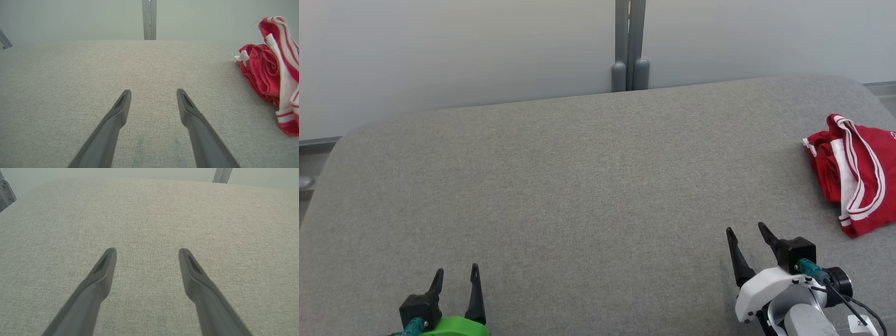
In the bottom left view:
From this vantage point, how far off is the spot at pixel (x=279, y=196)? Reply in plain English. Along the camera's viewing axis, the spot at pixel (x=279, y=196) is 36.4 cm out.
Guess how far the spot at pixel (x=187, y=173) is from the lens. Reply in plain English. The estimated depth of the spot at pixel (x=187, y=173) from the camera is 67.7 cm.
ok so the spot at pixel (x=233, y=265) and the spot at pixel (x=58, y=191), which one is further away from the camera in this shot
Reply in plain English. Checking the spot at pixel (x=233, y=265) against the spot at pixel (x=58, y=191), the farther from the camera turns out to be the spot at pixel (x=58, y=191).
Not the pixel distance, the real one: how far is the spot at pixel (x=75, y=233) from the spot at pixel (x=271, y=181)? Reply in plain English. The vector from the spot at pixel (x=75, y=233) to the spot at pixel (x=271, y=181) has a length of 88.8 cm.
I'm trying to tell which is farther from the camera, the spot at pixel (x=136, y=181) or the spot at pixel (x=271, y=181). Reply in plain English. Ranking the spot at pixel (x=136, y=181) and the spot at pixel (x=271, y=181) by depth, the farther comes out as the spot at pixel (x=271, y=181).
